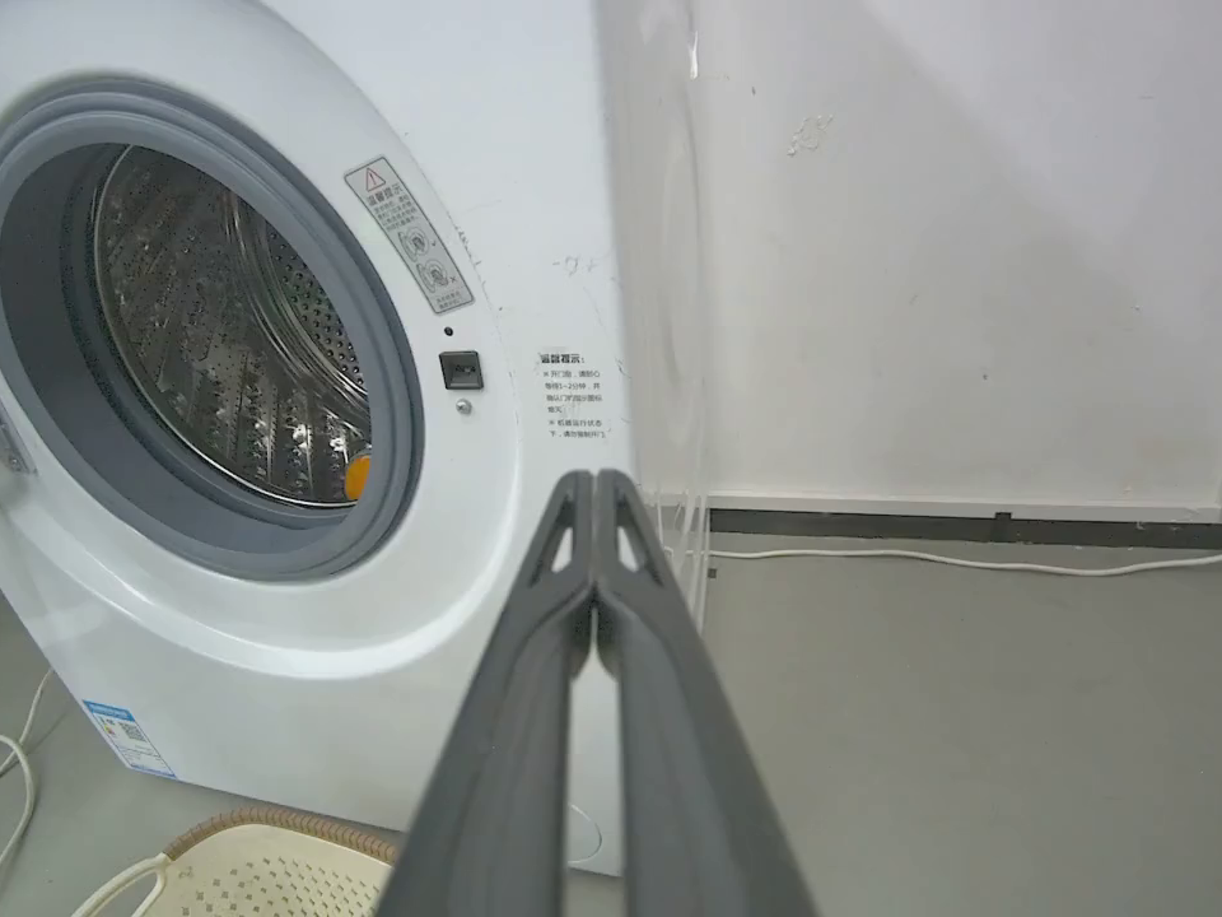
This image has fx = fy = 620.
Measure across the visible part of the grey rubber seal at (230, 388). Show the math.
Actual size ≈ 32.8 cm
Edges: (40, 98), (347, 566)
Size in the image = √((347 - 40)² + (566 - 98)²) = 560 px
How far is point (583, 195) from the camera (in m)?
0.267
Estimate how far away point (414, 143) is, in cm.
27.3
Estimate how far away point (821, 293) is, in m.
0.762
